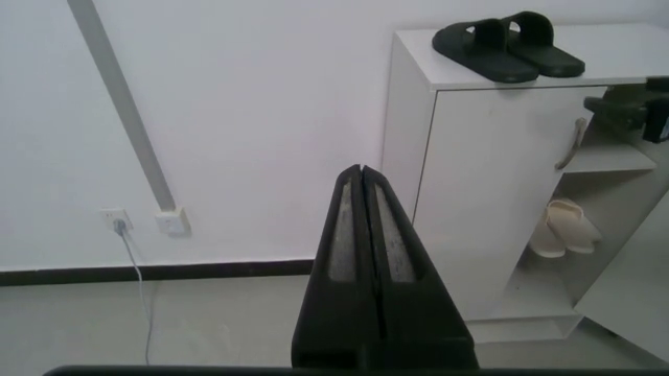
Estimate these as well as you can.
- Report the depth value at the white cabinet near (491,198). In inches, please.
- Approximately 19 inches.
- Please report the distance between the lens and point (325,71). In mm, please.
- Its depth is about 602 millimeters.
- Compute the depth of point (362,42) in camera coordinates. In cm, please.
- Close to 58 centimeters.
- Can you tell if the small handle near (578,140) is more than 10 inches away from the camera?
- yes
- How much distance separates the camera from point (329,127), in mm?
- Looks like 666 millimeters.
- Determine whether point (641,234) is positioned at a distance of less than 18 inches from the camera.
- no
